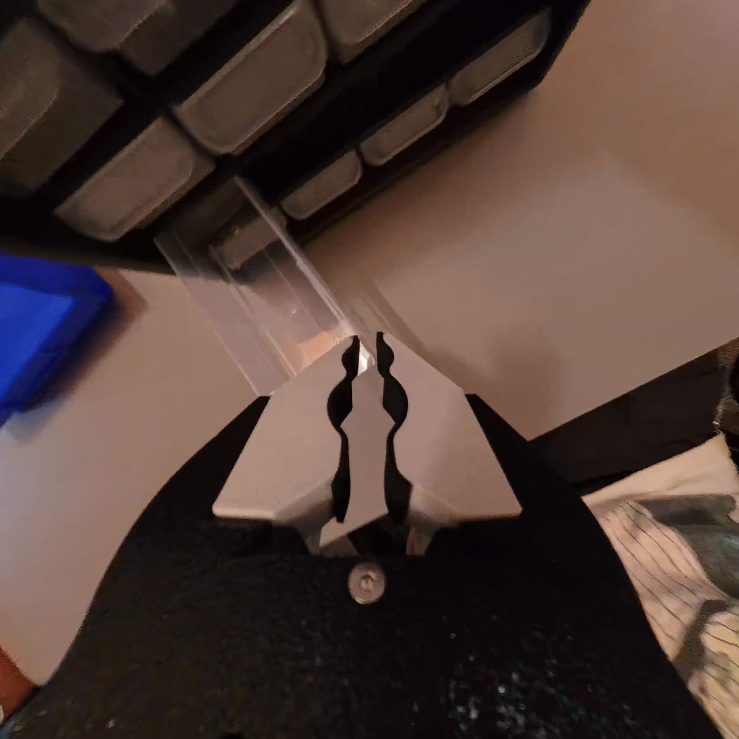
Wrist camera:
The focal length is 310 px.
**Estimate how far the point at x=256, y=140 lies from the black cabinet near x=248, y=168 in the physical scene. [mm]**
18 mm

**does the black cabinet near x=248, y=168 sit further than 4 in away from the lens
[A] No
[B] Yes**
B

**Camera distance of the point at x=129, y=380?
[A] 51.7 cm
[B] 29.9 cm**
B

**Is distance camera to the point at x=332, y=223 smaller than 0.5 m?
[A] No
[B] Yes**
B

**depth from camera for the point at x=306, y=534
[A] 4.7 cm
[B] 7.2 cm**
B

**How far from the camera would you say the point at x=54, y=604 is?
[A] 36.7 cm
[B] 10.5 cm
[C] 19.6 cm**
A

